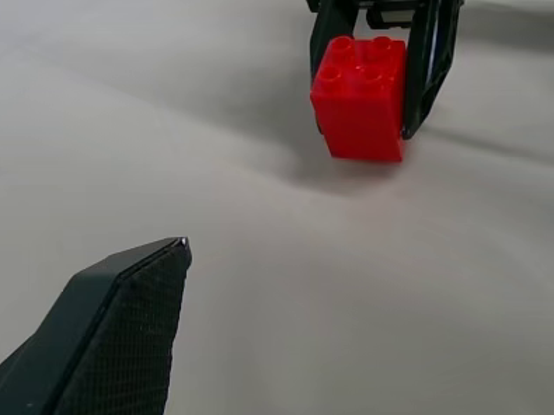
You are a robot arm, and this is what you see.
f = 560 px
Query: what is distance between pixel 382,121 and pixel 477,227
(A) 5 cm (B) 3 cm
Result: (A) 5 cm
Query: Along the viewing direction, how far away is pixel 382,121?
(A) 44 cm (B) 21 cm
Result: (B) 21 cm
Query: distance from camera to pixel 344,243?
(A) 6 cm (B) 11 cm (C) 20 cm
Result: (C) 20 cm
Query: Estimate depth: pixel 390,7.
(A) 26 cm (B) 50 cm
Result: (A) 26 cm
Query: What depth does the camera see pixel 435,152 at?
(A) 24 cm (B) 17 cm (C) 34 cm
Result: (A) 24 cm
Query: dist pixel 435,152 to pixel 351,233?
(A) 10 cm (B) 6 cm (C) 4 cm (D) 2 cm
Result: (B) 6 cm
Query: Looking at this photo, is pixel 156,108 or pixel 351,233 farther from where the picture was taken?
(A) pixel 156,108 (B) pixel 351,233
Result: (A) pixel 156,108
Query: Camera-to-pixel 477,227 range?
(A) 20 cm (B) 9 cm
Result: (A) 20 cm
